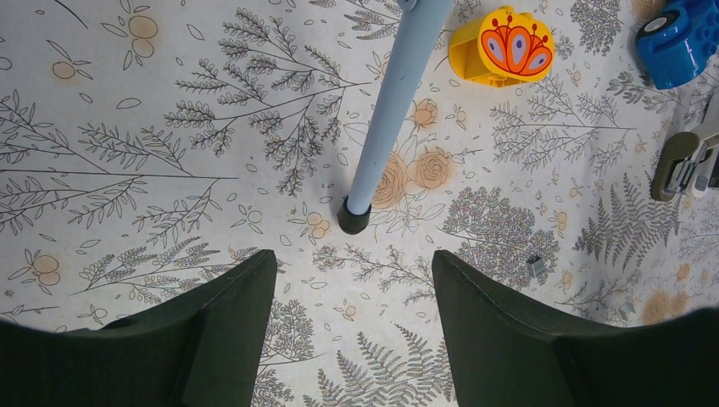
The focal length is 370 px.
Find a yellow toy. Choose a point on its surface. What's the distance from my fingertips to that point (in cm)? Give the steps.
Where the fingertips would meet: at (355, 253), depth ≈ 14.9 cm
Yellow toy: at (503, 44), depth ≈ 22.8 cm
Forward = object depth − fingertip depth = 22.8 − 14.9 = 7.9 cm
Right of the fingertips ≈ 9.2 cm
Down from the fingertips ≈ -12.1 cm
Distance = √(forward² + right² + down²) = √(7.9² + 9.2² + (-12.1)²) = 17.1 cm
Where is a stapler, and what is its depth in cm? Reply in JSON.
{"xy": [688, 152], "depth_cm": 33.5}
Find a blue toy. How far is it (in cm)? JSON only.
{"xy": [677, 38], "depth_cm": 28.7}
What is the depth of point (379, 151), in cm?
16.4
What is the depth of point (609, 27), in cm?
29.9
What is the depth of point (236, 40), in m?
0.200
